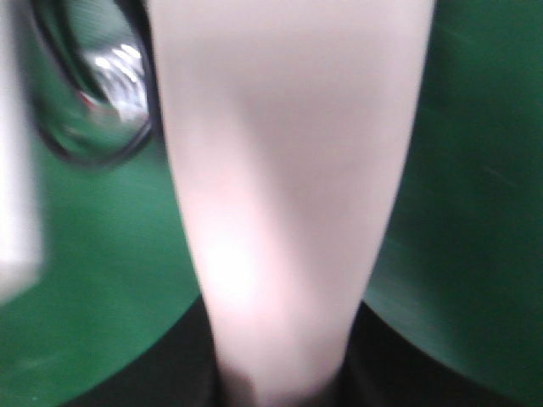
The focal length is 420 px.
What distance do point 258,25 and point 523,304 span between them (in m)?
0.148

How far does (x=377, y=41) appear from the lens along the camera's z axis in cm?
6.9

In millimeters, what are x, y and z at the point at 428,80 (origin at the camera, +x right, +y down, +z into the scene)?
(48, -33, 129)

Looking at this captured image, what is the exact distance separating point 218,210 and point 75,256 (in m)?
0.166

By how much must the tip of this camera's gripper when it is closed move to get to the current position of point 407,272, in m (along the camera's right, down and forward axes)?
(0.050, 0.001, 0.034)

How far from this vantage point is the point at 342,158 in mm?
73

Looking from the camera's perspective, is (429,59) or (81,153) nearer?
(429,59)

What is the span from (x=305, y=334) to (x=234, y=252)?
0.021 meters

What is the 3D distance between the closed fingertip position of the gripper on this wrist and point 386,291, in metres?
0.058

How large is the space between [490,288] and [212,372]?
126 millimetres

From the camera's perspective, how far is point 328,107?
0.226 feet

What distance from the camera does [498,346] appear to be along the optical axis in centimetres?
16.5

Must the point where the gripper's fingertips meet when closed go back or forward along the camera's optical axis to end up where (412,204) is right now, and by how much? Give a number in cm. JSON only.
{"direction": "forward", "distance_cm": 2.4}

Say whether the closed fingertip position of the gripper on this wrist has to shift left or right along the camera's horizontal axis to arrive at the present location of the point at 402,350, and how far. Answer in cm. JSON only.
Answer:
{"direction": "right", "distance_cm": 2.4}

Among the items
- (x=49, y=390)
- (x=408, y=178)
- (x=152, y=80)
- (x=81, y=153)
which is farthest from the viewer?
(x=49, y=390)

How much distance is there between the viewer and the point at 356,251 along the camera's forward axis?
7.8cm

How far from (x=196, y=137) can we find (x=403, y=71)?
0.190 ft

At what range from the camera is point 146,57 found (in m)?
0.163

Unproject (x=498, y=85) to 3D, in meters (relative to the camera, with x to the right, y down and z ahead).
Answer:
(0.068, -0.031, 0.127)

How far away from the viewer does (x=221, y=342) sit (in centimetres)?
7.8

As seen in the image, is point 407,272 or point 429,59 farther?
point 407,272

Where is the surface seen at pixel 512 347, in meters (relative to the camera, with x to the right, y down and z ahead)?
(0.093, 0.062, 0.164)

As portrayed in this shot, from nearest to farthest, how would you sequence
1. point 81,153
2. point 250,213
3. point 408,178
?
point 250,213, point 408,178, point 81,153

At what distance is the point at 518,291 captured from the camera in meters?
0.154

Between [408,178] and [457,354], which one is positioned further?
[457,354]

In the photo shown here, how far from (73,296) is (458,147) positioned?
0.197 meters

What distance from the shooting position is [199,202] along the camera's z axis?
0.079 m
